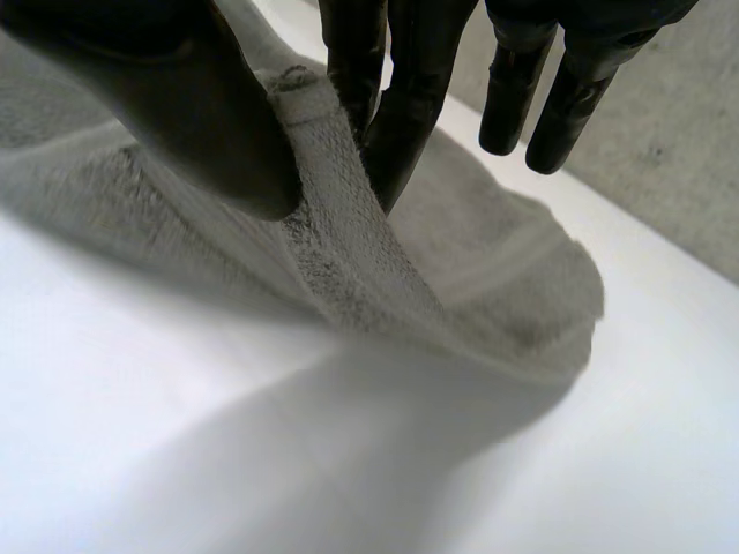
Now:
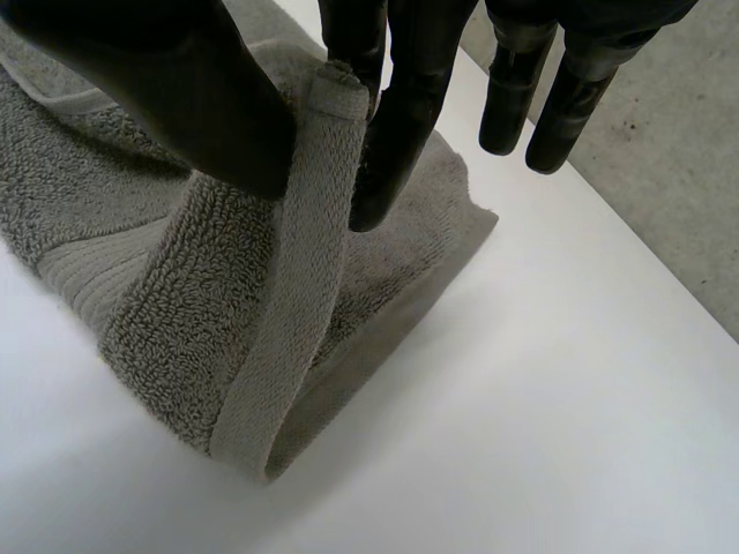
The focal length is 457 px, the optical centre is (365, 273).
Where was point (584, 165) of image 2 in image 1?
[619, 196]
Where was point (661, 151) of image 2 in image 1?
[694, 170]
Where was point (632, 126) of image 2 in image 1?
[658, 151]
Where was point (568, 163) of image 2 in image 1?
[601, 196]
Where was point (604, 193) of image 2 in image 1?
[645, 219]
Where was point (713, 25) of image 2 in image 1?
[716, 47]
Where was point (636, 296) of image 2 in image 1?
[709, 317]
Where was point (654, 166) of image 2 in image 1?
[690, 185]
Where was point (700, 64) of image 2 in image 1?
[713, 83]
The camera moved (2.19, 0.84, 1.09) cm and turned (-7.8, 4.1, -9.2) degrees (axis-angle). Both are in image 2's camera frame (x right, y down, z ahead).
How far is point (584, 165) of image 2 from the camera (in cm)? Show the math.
Same point in image 1: (619, 196)
Lens distortion: small
Corrected for the turn = (619, 196) rotated by (7.8, -4.1, 9.2) degrees = (597, 174)
Shift in x = 597 − 584 = 13 px
Pixels from centre = 597 − 365 = 232 px
Depth = (focal length × move right − pixels from centre × move ahead) / shift = (457 × 2.19 − 232 × 1.09) / 13 = (1000.83 − 252.88) / 13 = 747.95 / 13 = 57.5 cm
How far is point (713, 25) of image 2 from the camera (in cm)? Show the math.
Same point in image 1: (716, 47)
Lens distortion: small
Corrected for the turn = (716, 47) rotated by (7.8, -4.1, 9.2) degrees = (725, 39)
Shift in y = 39 − 25 = 14 px
Pixels from centre = 39 − 273 = -234 px
Depth = (focal length × move down − pixels from centre × move ahead) / shift = (457 × 0.84 − (-234) × 1.09) / 14 = (383.88 − (-255.06)) / 14 = 638.94 / 14 = 45.6 cm
